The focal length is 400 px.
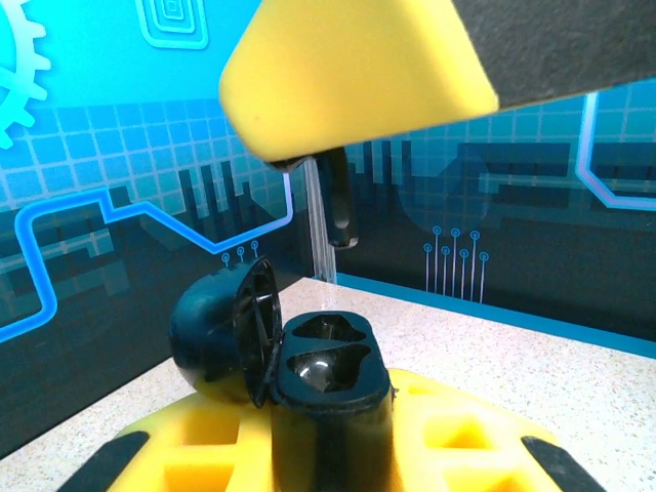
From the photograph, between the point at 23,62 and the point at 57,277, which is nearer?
the point at 23,62

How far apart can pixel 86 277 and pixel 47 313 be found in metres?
0.064

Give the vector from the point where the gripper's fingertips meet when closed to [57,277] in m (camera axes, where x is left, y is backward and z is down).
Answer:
(0.356, -0.426, 0.008)

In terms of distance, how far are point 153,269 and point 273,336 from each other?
606 millimetres

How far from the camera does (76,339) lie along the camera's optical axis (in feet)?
1.792

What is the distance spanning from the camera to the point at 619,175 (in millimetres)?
573

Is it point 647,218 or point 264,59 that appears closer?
point 264,59

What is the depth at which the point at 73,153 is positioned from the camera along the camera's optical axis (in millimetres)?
515

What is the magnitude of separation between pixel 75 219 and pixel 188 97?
25.6cm

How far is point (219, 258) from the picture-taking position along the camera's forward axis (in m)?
0.728

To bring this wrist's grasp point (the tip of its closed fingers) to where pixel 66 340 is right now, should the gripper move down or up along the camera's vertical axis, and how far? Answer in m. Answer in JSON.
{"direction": "down", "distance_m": 0.095}

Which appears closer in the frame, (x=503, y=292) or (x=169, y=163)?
(x=169, y=163)

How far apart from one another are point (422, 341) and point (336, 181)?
2.012 feet

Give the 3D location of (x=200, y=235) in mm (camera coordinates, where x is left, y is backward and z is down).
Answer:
(220, -689, -18)

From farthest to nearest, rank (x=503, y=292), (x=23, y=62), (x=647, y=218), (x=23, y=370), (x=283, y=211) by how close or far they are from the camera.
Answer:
(x=283, y=211), (x=503, y=292), (x=647, y=218), (x=23, y=370), (x=23, y=62)

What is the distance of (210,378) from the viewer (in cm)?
6.6

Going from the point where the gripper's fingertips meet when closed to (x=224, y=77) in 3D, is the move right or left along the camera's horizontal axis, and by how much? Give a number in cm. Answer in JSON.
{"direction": "left", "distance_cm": 1.8}

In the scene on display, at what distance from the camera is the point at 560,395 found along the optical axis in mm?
512

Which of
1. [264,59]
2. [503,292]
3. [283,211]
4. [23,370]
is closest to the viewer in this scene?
[264,59]

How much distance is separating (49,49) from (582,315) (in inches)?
33.94

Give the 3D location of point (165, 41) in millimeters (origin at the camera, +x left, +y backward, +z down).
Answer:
(244, -593, -306)

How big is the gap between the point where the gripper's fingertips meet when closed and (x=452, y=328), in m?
0.632

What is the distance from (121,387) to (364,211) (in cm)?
55.4

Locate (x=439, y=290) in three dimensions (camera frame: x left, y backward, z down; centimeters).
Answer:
(-22.7, -81.4, 9.2)

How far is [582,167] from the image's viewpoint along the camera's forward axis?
23.51 inches

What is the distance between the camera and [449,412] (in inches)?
2.68

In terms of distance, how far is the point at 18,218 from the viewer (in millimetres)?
477
